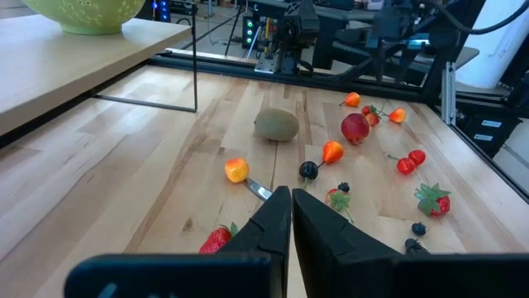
Is the gripper's left side, from the camera's view, the side facing the strawberry seen at [434, 204]?
Answer:
no
Viewing this photo on a small screen that starts at the top and scrolls down, which of the strawberry seen at [434, 204] or the red apple-like ball seen at [355, 125] comes into view last?
Answer:
the strawberry
Does moving the brown-green kiwi-like ball seen at [276, 122] a short way to the left in the image take it farther from the strawberry seen at [434, 204]?
Answer:
yes
Pulling the red apple-like ball seen at [355, 125] toward the side edge of the photo it's closest to: right or left?
Answer:
right
